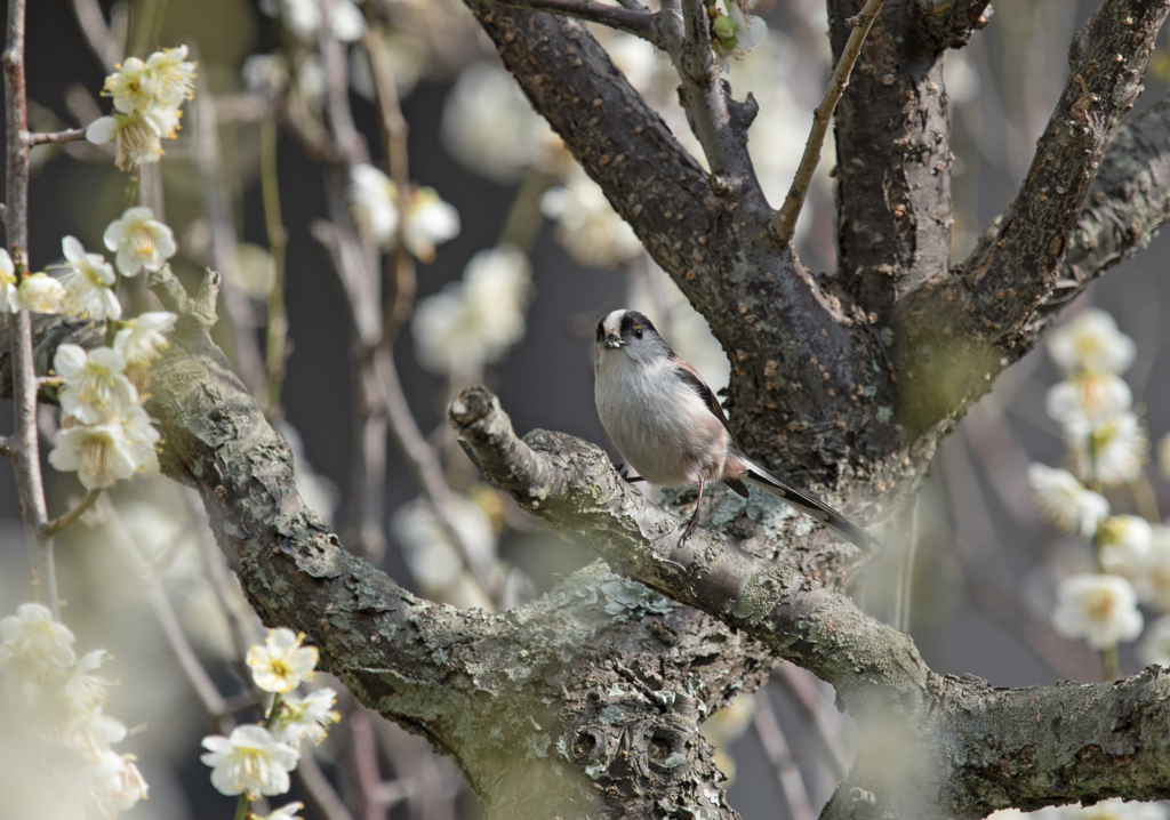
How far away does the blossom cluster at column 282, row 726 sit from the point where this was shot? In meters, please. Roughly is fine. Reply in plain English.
Around 0.45m.
